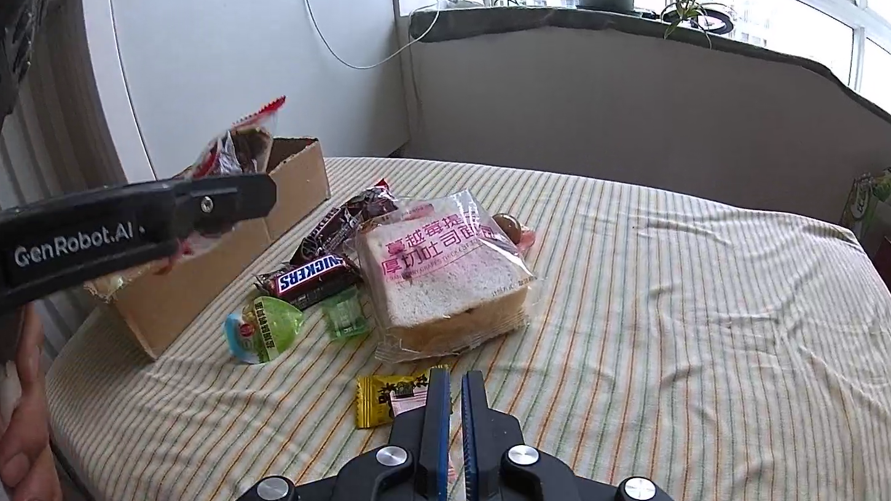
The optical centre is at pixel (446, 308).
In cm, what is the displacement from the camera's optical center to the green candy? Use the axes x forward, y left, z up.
(22.5, 6.3, -1.9)

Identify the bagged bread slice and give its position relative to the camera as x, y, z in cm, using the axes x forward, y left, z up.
(20.3, 0.1, 0.3)

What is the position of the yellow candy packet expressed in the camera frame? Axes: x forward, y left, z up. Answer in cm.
(17.9, 3.4, -5.4)

